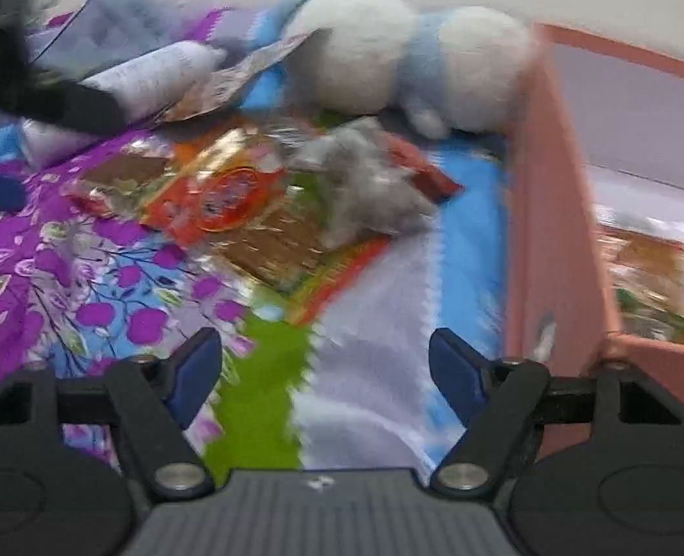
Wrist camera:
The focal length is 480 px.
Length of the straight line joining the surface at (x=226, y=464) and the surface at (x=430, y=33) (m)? ~0.34 m
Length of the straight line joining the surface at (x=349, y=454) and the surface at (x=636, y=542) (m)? ~0.17 m
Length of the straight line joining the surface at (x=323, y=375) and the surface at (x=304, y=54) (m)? ~0.27 m
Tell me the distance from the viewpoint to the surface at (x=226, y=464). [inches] I'd estimate 8 in.
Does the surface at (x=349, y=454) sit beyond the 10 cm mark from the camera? Yes
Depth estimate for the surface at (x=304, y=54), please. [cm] That's 37 cm.
